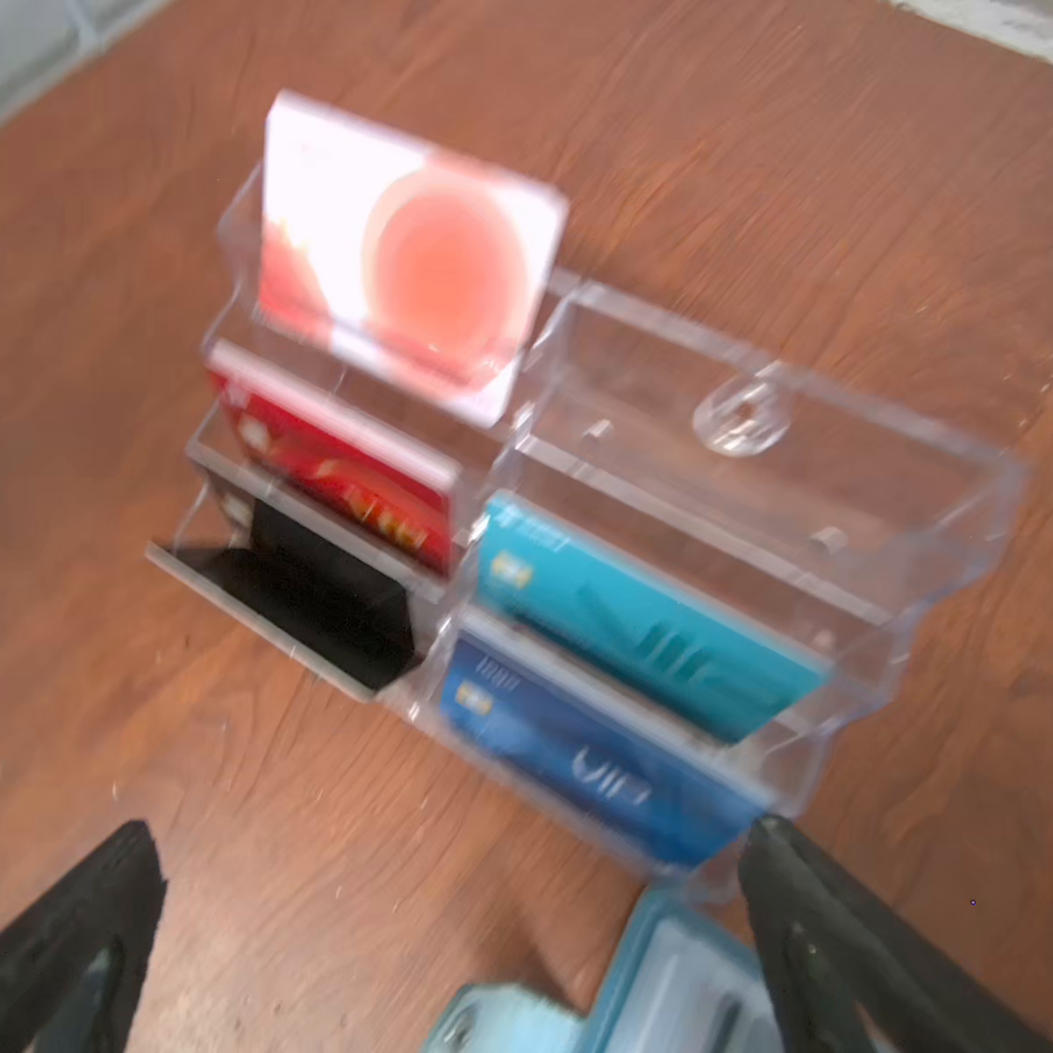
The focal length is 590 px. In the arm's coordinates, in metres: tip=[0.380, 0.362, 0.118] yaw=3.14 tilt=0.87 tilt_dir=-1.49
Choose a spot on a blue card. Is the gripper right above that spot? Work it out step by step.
Blue card: pixel (590, 765)
Spot straight below the gripper: (477, 815)
Gap right in the picture ~ 0.034 m
Gap up in the picture ~ 0.013 m
Picture right, in the arm's axes = (cos(yaw), sin(yaw)) = (cos(3.14), sin(3.14)) = (-1.000, 0.002)
Picture up, in the arm's axes = (-sin(yaw), cos(yaw)) = (-0.002, -1.000)
Move = gap right * picture right + gap up * picture up = 0.034 * (-1.000, 0.002) + 0.013 * (-0.002, -1.000) = (-0.034, -0.013) m
Target = tip + move = (0.380, 0.362) + (-0.034, -0.013) = (0.346, 0.349) m
Length of the move = sqrt((-0.034)**2 + (-0.013)**2) = 0.036 m
Lined up (within 0.02 m)? 0.036 >= 0.02, so no
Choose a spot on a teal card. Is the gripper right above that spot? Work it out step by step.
Teal card: pixel (636, 612)
Spot straight below the gripper: (477, 815)
Gap right in the picture ~ 0.045 m
Gap up in the picture ~ 0.047 m
Picture right, in the arm's axes = (cos(yaw), sin(yaw)) = (cos(3.14), sin(3.14)) = (-1.000, 0.002)
Picture up, in the arm's axes = (-sin(yaw), cos(yaw)) = (-0.002, -1.000)
Move = gap right * picture right + gap up * picture up = 0.045 * (-1.000, 0.002) + 0.047 * (-0.002, -1.000) = (-0.045, -0.047) m
Target = tip + move = (0.380, 0.362) + (-0.045, -0.047) = (0.335, 0.315) m
Length of the move = sqrt((-0.045)**2 + (-0.047)**2) = 0.065 m
Lined up (within 0.02 m)? 0.065 >= 0.02, so no
